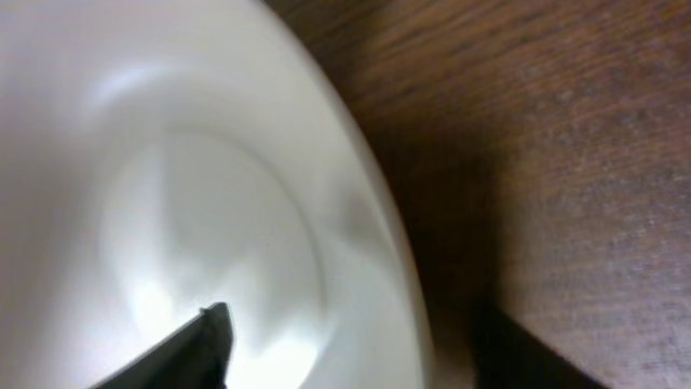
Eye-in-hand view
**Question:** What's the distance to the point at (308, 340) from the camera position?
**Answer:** 0.120 meters

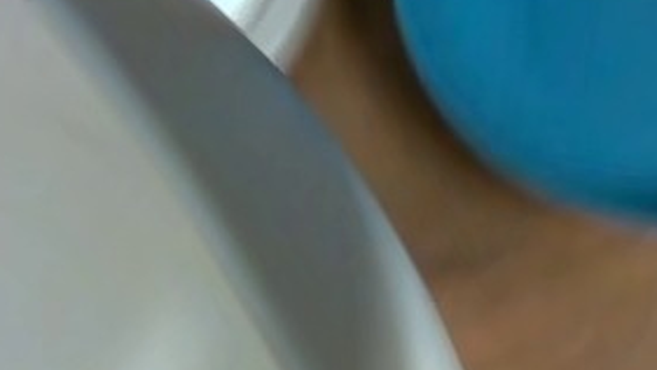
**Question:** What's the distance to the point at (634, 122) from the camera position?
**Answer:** 0.261 meters

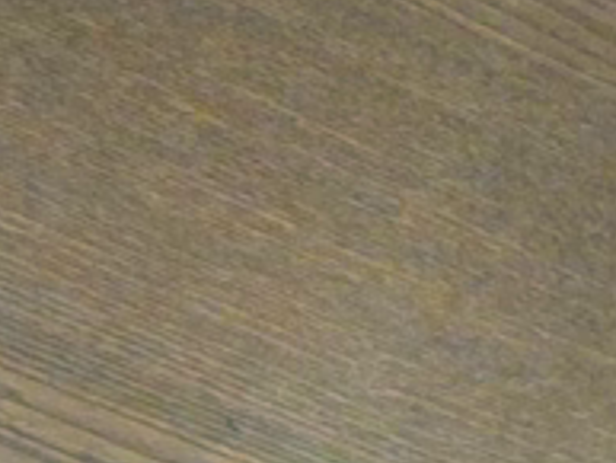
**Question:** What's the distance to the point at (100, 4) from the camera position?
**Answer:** 0.296 meters

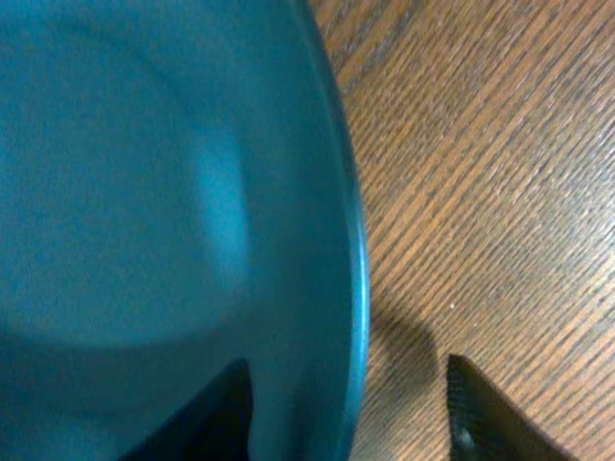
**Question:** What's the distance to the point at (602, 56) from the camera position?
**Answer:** 0.084 meters

